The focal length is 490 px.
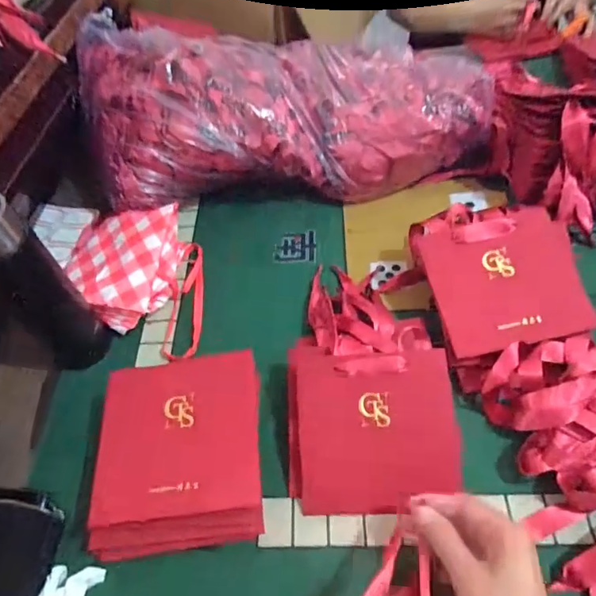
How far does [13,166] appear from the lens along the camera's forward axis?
517mm

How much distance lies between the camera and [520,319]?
0.480m

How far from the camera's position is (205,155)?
0.606 metres

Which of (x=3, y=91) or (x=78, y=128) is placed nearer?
(x=3, y=91)

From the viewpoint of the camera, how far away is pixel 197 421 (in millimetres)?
438

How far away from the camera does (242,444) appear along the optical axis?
44.6 cm

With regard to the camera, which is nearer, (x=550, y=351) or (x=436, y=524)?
(x=436, y=524)

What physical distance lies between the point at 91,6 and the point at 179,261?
1.229 feet

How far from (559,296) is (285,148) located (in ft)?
1.148

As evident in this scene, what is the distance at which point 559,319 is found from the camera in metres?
0.474

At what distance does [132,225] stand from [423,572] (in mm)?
474

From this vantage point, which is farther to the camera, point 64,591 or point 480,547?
point 64,591

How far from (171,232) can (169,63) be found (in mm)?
197

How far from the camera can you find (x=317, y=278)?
22.66 inches

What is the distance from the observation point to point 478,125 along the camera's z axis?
24.16 inches

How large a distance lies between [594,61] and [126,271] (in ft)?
2.434

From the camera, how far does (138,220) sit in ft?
1.948

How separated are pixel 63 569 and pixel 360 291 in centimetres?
39.3

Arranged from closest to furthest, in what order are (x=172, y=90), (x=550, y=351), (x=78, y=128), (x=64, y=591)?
1. (x=64, y=591)
2. (x=550, y=351)
3. (x=172, y=90)
4. (x=78, y=128)

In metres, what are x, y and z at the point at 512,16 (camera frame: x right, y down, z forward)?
(0.355, -0.467, 0.816)

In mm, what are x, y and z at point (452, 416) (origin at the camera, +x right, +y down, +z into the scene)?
(140, 107, 443)

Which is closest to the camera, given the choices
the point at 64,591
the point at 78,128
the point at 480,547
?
the point at 480,547

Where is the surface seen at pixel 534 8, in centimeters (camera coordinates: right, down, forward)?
(40.1, -49.1, 83.4)
